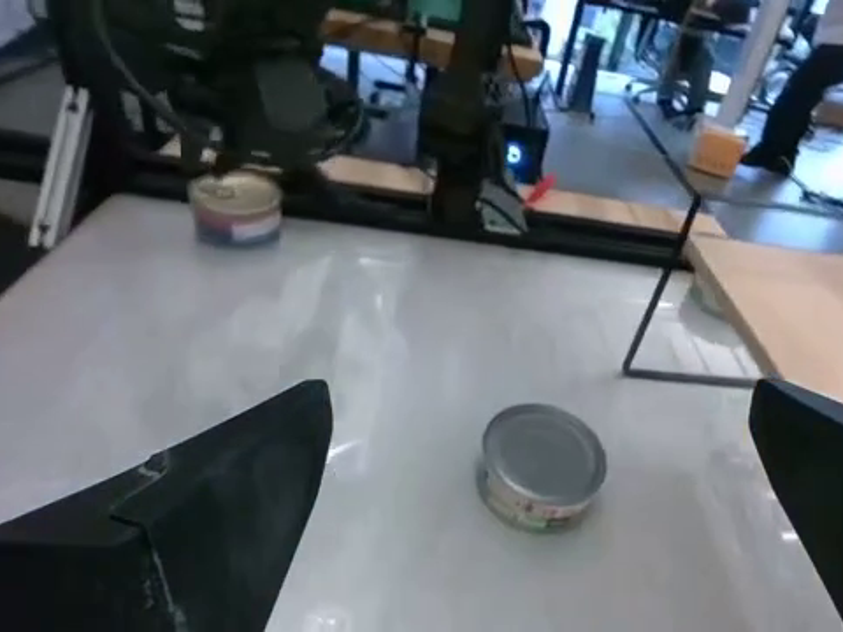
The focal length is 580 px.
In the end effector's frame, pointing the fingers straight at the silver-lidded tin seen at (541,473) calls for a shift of 1.3 cm to the right and 17.2 cm down.
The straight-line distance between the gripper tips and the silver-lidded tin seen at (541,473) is 27.9 cm.
